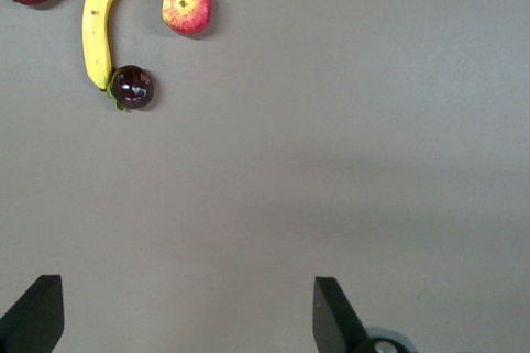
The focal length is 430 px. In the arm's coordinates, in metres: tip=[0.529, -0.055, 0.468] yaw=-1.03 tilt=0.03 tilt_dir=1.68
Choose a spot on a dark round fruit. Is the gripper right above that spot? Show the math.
Dark round fruit: pixel (131, 83)
Spot straight below the gripper: (216, 155)
Error right in the image ~ -0.112 m
Error up in the image ~ 0.107 m
Image right, in the arm's axes = (cos(yaw), sin(yaw)) = (cos(-1.03), sin(-1.03)) = (0.515, -0.857)
Image up, in the arm's axes = (-sin(yaw), cos(yaw)) = (0.857, 0.515)
Move = error right * image right + error up * image up = -0.112 * (0.515, -0.857) + 0.107 * (0.857, 0.515) = (0.034, 0.151) m
New position = tip + move = (0.529, -0.055) + (0.034, 0.151) = (0.563, 0.096) m
Distance to move = sqrt(0.034**2 + 0.151**2) = 0.155 m
Lined up (within 0.02 m)? 0.155 >= 0.02, so no
